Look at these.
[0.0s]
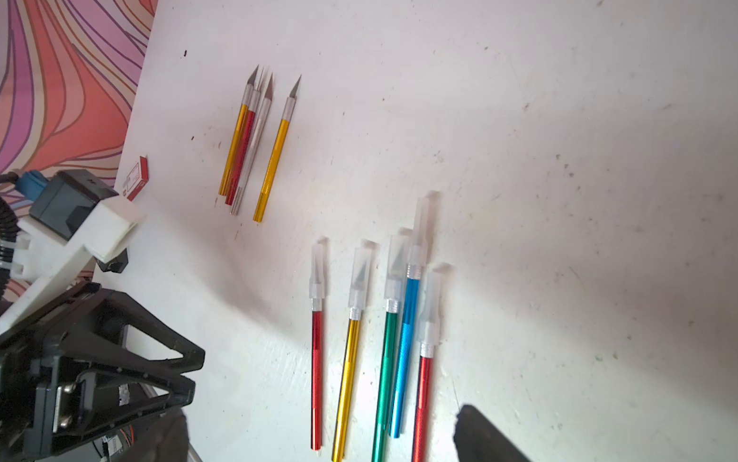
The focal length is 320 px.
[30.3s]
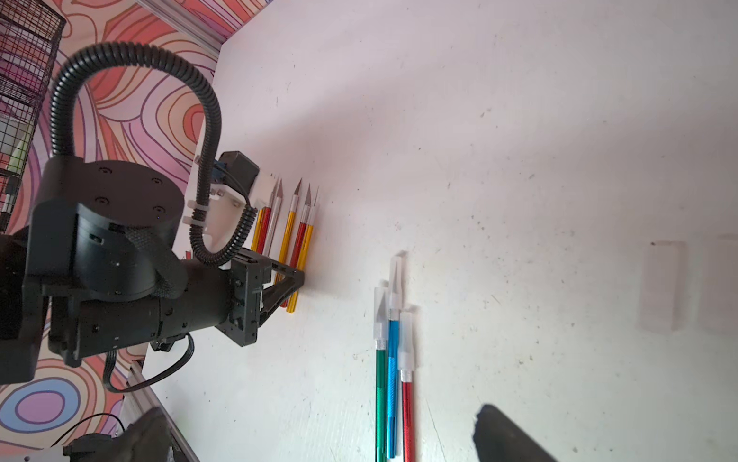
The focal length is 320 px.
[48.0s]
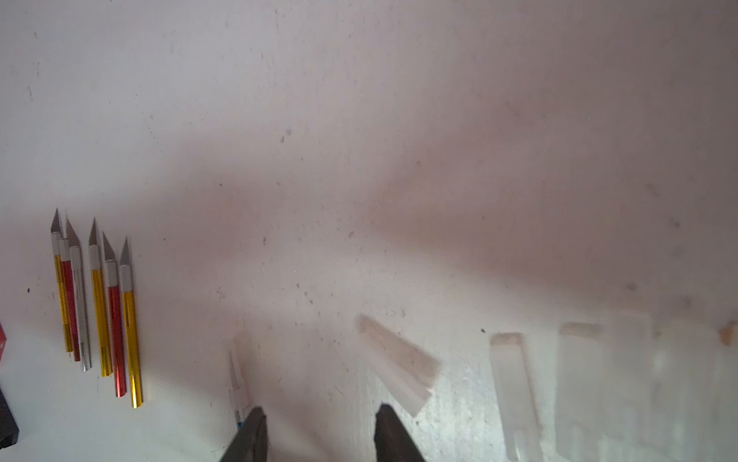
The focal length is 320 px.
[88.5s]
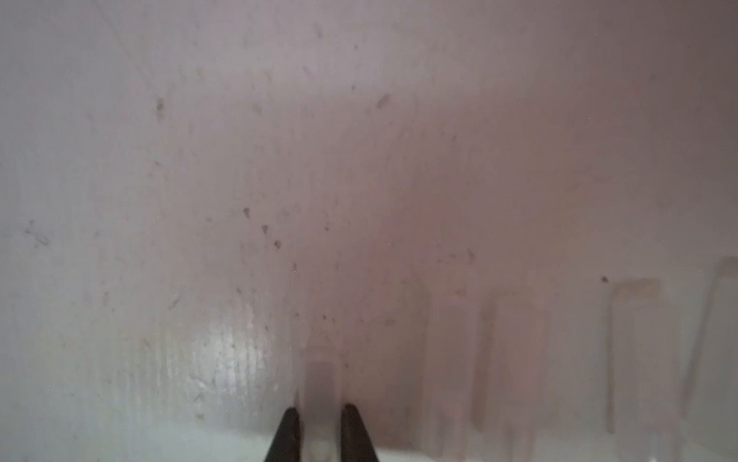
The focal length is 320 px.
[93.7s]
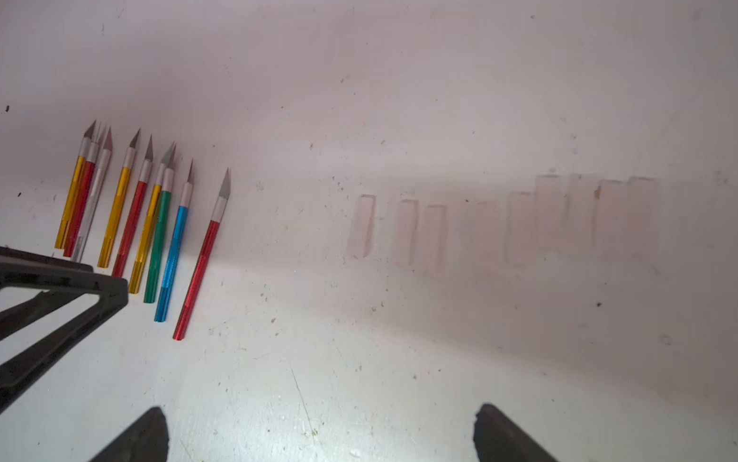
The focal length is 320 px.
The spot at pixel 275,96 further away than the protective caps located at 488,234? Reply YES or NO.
YES
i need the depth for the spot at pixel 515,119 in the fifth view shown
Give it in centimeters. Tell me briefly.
About 22.6 centimetres from the camera.
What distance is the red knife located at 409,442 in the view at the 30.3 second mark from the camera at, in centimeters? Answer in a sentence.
The camera is 23.4 centimetres from the red knife located at 409,442 in the view at the 30.3 second mark.
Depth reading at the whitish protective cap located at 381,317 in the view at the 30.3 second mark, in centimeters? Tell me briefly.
Approximately 27.0 centimetres.
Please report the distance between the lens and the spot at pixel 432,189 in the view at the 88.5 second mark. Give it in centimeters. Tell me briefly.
Around 8.3 centimetres.
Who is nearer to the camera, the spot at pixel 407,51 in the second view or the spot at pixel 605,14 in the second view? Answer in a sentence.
The nearer one is the spot at pixel 605,14 in the second view.
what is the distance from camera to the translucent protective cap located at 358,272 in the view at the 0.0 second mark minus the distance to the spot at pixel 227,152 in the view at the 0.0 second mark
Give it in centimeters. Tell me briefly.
Roughly -11.5 centimetres.
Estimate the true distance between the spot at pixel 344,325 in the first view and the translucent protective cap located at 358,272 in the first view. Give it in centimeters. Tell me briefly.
Roughly 4.1 centimetres in a straight line.
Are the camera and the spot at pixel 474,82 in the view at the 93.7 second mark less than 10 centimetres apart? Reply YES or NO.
NO
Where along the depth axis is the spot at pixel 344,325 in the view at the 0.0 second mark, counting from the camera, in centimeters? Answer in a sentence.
I'd estimate 23.7 centimetres.
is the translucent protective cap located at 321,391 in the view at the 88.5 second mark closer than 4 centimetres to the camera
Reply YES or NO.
NO
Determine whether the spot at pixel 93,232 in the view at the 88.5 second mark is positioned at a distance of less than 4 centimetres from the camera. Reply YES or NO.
NO
